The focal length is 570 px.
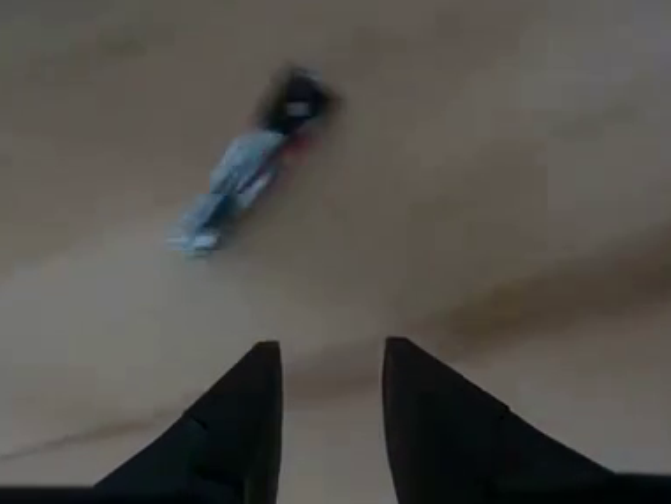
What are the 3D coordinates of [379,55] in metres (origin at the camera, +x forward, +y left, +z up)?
(0.111, -0.008, 0.037)

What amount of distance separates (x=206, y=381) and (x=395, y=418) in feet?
0.200

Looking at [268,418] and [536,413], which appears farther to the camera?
[536,413]

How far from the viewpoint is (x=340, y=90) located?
4.46 inches

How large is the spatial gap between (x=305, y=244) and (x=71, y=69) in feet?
0.207

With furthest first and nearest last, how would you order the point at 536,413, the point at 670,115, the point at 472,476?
1. the point at 536,413
2. the point at 670,115
3. the point at 472,476

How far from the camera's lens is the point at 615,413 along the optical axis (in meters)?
0.127

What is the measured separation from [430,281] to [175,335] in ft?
0.201

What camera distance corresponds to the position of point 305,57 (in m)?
0.112

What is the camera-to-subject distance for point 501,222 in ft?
0.385

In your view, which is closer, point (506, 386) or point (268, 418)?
point (268, 418)

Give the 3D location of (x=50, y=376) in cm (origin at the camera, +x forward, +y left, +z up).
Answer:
(14.4, 7.6, -3.3)

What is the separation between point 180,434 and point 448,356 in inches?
2.94

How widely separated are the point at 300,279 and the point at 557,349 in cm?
5.6

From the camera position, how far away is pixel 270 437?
7.9 cm

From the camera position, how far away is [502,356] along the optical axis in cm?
12.6

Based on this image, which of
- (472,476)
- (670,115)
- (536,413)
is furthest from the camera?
(536,413)

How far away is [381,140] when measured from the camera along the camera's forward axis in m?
0.115

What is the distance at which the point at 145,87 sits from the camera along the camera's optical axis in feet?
0.386

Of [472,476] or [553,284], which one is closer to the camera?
[472,476]

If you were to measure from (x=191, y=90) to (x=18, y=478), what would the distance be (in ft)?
0.409

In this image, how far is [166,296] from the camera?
0.132m

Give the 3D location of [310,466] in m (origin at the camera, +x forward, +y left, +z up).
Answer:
(0.141, 0.006, -0.053)
